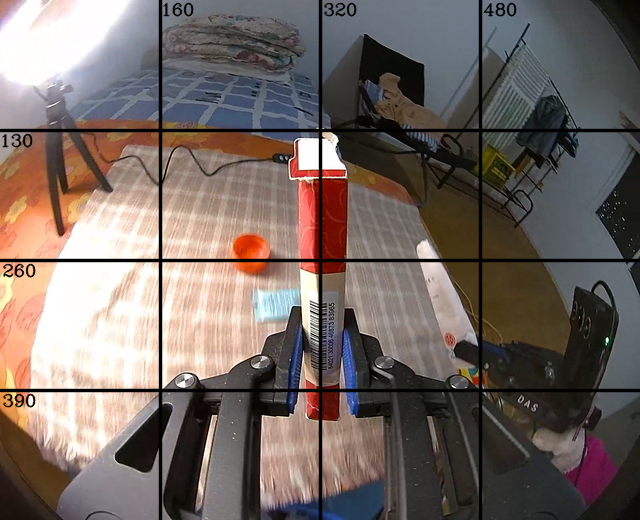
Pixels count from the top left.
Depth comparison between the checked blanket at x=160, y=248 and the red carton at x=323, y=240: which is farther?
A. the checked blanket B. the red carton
A

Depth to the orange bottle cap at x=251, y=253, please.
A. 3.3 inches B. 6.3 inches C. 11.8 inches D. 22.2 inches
C

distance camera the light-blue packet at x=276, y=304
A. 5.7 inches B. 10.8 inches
B

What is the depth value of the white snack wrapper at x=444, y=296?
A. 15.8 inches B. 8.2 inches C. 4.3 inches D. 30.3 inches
B

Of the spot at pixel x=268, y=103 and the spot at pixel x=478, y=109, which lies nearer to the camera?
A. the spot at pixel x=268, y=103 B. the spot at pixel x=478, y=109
A

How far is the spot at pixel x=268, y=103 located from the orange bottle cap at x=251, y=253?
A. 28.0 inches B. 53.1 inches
A

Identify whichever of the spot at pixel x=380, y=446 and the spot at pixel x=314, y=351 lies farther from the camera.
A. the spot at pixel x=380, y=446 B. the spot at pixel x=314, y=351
A

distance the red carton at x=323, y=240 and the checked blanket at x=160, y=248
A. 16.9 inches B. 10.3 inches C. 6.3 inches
B

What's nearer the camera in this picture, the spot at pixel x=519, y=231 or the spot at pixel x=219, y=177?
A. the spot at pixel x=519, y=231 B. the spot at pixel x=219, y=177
B

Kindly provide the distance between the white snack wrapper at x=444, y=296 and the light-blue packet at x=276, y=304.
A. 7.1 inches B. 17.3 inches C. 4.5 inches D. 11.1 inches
A

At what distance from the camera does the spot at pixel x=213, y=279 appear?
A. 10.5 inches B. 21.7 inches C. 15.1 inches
A

